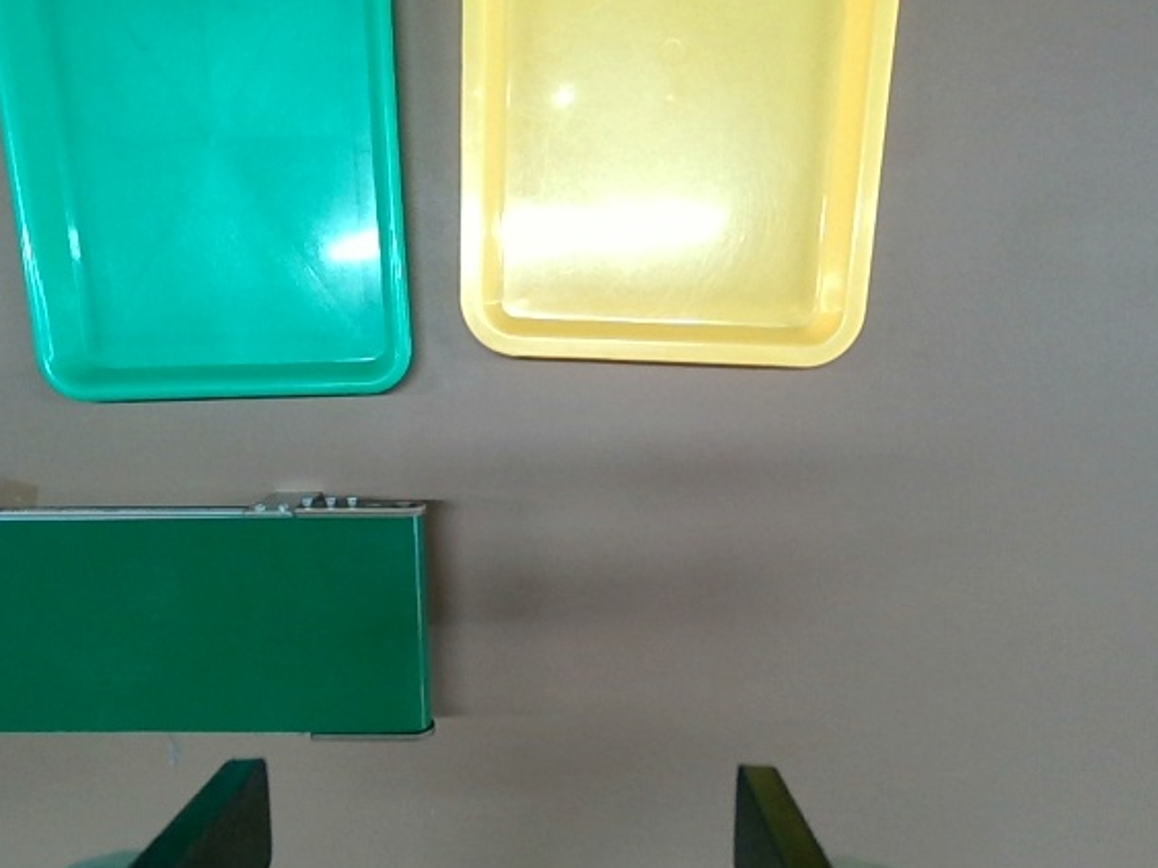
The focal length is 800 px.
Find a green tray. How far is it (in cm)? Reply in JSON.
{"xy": [198, 194], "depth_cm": 53.2}
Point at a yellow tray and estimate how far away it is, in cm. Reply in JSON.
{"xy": [673, 175], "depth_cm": 52.6}
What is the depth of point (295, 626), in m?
0.519
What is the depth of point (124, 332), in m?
0.550
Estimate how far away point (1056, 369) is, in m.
0.551
